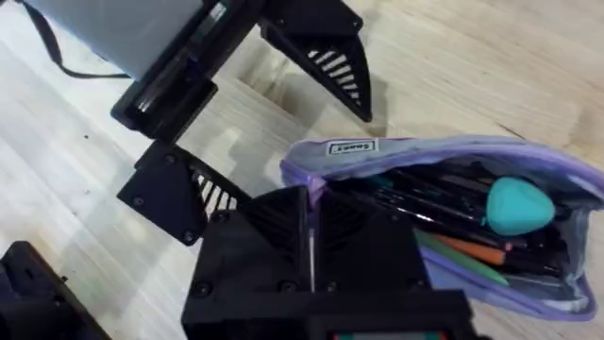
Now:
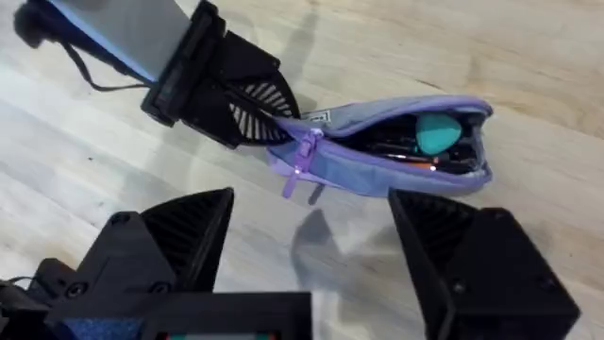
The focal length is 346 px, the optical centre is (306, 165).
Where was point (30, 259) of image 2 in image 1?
[4, 238]
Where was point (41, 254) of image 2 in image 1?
[15, 235]
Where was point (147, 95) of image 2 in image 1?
[122, 99]
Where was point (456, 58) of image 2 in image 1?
[560, 105]
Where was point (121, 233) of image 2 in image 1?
on the gripper
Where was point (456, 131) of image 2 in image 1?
[547, 210]
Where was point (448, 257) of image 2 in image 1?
on the gripper
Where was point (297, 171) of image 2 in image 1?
moved
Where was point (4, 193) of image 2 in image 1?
out of view
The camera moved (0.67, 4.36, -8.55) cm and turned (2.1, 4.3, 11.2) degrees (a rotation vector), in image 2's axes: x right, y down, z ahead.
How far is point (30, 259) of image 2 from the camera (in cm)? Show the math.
Match in image 1: (4, 238)
Lens distortion: small
Corrected for the turn = (4, 238) rotated by (-2.1, -4.3, -11.2) degrees = (-25, 322)
Shift in y = 322 − 259 = 63 px
Pixels from centre = 322 − 165 = 157 px
Depth = (focal length × move down − pixels from centre × move ahead) / shift = (346 × 4.36 − 157 × (-8.55)) / 63 = (1508.56 − (-1342.35)) / 63 = 2850.91 / 63 = 45.3 cm
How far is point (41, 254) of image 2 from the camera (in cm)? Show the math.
Match in image 1: (15, 235)
Lens distortion: small
Corrected for the turn = (15, 235) rotated by (-2.1, -4.3, -11.2) degrees = (-13, 316)
Shift in y = 316 − 254 = 62 px
Pixels from centre = 316 − 165 = 151 px
Depth = (focal length × move down − pixels from centre × move ahead) / shift = (346 × 4.36 − 151 × (-8.55)) / 62 = (1508.56 − (-1291.05)) / 62 = 2799.61 / 62 = 45.2 cm
